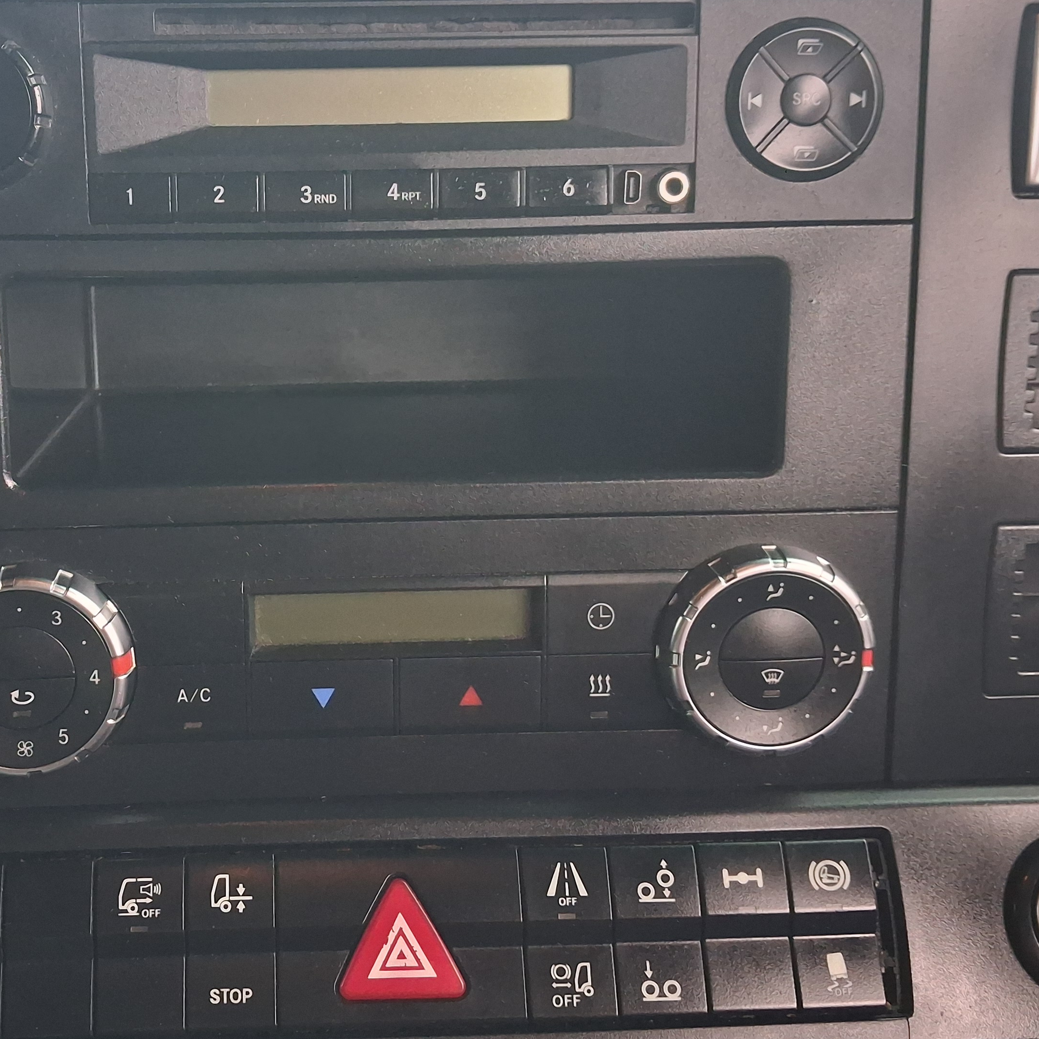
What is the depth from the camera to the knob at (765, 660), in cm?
36.2
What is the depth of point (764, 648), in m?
0.35
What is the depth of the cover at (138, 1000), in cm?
36.0
